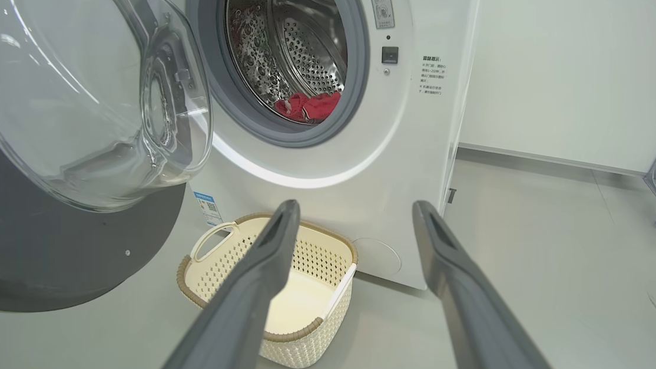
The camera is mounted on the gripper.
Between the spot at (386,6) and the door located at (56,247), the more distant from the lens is the spot at (386,6).
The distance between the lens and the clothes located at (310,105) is 582 mm.
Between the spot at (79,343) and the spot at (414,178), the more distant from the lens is the spot at (79,343).
